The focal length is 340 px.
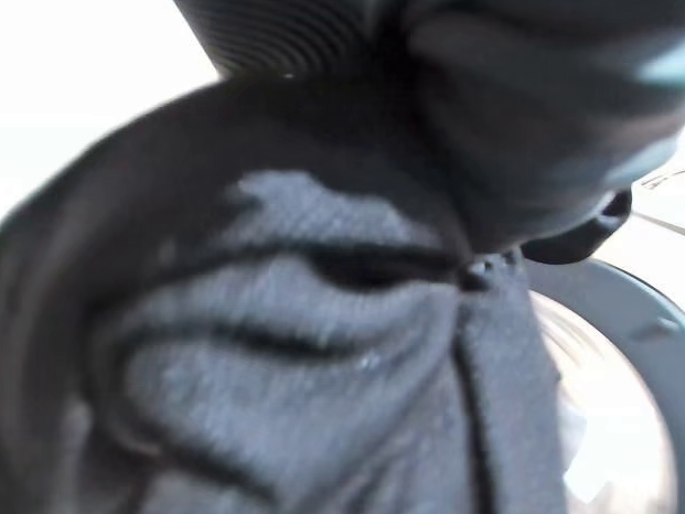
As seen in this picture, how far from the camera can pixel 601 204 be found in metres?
0.079

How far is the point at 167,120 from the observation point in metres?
0.066

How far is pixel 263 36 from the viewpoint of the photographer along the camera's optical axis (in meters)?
0.071

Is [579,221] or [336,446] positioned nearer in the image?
[336,446]

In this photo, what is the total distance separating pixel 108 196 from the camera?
0.205 feet

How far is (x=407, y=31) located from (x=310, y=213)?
36 mm

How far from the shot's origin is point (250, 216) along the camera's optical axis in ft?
0.200

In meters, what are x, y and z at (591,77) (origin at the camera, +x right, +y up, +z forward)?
(0.036, 0.026, 0.050)

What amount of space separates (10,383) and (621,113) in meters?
0.111

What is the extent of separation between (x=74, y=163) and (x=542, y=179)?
90 mm

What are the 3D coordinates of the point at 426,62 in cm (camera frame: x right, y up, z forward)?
(1.5, 3.4, 6.3)

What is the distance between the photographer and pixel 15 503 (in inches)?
2.50

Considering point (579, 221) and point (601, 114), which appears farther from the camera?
point (579, 221)

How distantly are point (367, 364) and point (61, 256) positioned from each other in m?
0.056

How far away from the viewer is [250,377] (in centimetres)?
5.4

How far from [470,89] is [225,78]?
51mm

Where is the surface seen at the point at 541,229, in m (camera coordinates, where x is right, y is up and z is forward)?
(0.043, 0.006, 0.075)

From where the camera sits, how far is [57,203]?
0.060 m

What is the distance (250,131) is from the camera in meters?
0.067

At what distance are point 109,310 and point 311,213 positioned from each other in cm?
3.7
